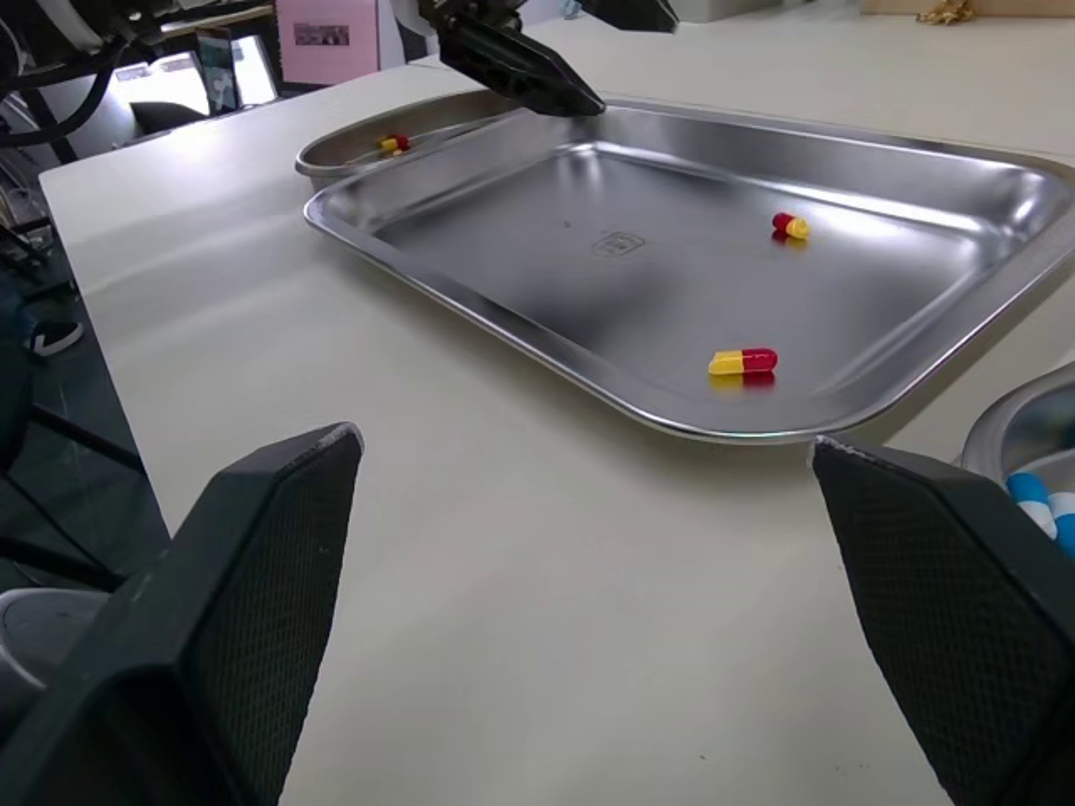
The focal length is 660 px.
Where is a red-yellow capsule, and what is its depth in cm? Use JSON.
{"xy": [756, 360], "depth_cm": 20.7}
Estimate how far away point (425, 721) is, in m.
0.135
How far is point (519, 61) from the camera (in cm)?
32.3
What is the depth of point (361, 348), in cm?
26.6
